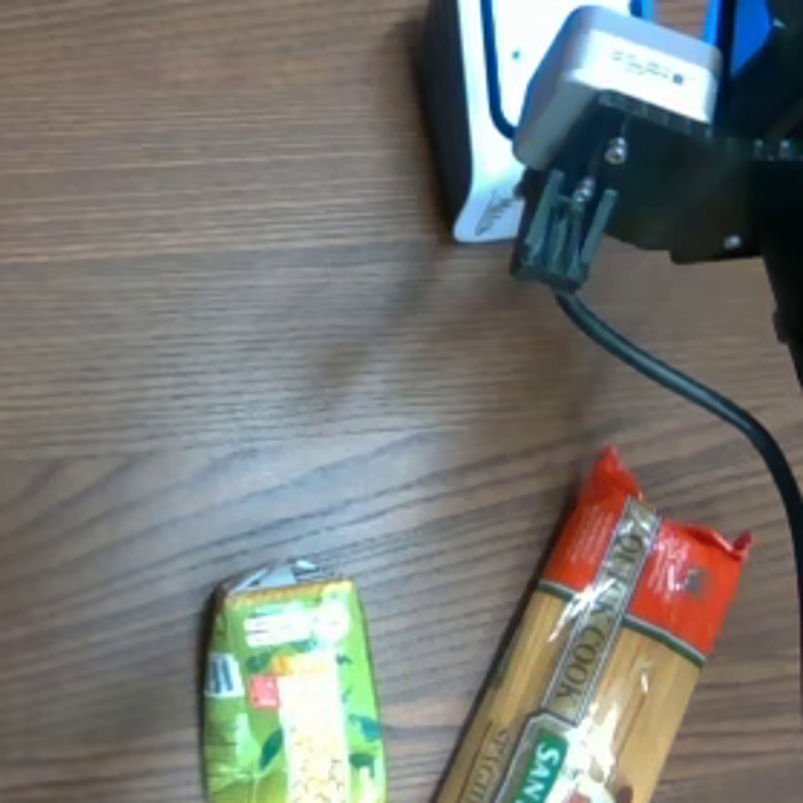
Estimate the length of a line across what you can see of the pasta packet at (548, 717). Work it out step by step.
Real size ≈ 8.0 cm
Edge pixels: (484, 690), (661, 766)
Apparent size = √((661 − 484)² + (766 − 690)²) = 193 px
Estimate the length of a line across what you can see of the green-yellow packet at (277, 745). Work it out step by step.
Real size ≈ 7.2 cm
Edge pixels: (205, 745), (381, 745)
Apparent size = 381 − 205 = 176 px
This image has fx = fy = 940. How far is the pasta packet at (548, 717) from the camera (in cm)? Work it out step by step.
Distance = focal length × real size ÷ apparent size = 940 × 8.0 ÷ 193 = 39.0 cm
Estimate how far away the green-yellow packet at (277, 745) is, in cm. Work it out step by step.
Distance = focal length × real size ÷ apparent size = 940 × 7.2 ÷ 176 = 38.5 cm
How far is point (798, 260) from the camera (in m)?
0.256
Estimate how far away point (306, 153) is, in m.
0.445
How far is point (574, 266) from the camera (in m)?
0.258
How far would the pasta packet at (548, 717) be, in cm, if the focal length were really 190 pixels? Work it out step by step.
Distance = focal length × real size ÷ apparent size = 190 × 8.0 ÷ 193 = 7.9 cm
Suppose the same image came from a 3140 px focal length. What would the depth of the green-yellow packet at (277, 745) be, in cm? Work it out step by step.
Distance = focal length × real size ÷ apparent size = 3140 × 7.2 ÷ 176 = 128.5 cm
